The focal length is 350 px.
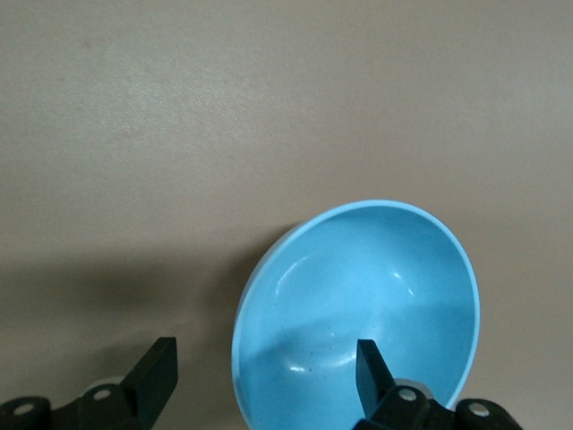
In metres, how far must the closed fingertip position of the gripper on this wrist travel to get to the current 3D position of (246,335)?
0.014

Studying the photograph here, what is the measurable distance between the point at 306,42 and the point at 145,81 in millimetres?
92

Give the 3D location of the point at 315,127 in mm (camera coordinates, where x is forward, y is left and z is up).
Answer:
(205, -15, 54)

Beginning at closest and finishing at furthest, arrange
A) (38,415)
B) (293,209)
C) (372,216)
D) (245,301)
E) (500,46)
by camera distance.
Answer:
(38,415) < (245,301) < (372,216) < (293,209) < (500,46)

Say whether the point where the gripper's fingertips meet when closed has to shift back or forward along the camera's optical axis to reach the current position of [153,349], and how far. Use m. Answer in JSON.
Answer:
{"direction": "back", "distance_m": 0.025}

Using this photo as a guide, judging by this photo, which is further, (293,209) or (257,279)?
(293,209)

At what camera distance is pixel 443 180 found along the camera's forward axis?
0.238m

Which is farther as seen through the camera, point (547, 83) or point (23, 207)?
point (547, 83)

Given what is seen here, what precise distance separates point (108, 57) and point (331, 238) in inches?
5.75

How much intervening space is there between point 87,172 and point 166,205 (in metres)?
0.040

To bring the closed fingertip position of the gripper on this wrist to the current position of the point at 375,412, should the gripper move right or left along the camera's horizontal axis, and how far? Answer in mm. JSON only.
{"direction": "right", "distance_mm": 35}

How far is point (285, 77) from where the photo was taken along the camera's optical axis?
0.196 m

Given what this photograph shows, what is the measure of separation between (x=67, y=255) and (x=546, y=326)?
34.9cm

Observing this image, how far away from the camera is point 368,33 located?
0.691 feet

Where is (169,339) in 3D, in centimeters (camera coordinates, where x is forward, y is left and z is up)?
(14.9, 5.2, -5.2)

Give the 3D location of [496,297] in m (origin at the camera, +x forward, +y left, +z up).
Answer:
(0.263, -0.158, -0.060)

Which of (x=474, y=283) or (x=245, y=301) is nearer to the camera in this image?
(x=245, y=301)

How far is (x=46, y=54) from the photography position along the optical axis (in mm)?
159

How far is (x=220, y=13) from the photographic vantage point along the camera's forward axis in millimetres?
182

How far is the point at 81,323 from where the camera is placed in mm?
173

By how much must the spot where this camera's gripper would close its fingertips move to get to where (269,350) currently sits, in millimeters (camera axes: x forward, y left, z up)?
(26, 0, -10)

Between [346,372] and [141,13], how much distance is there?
0.225m

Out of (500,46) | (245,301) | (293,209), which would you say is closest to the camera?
(245,301)

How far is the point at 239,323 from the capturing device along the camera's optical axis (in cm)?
14.4

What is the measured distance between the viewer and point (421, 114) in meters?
0.228

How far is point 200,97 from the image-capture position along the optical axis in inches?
7.17

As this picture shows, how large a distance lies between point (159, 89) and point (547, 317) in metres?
0.334
